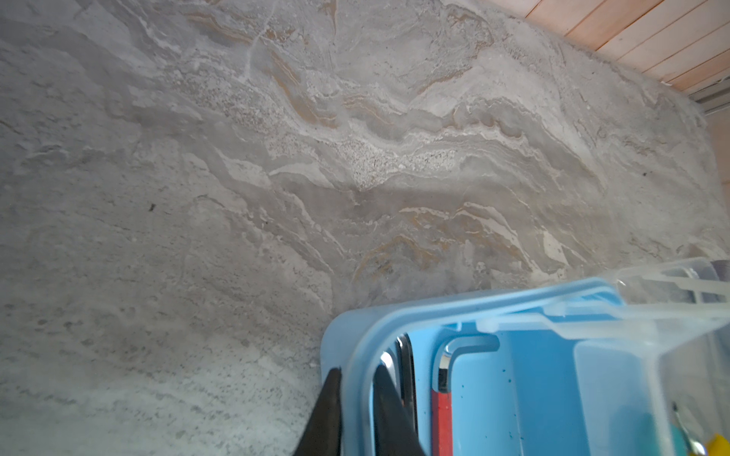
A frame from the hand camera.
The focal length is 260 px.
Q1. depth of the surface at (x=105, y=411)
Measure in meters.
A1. 0.108

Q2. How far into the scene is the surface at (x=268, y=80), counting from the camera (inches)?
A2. 6.1

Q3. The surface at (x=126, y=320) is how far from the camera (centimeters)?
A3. 11.5

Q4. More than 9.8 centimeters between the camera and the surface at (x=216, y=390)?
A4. yes

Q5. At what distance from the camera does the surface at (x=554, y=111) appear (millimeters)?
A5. 257

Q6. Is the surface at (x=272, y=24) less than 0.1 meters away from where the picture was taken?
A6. no

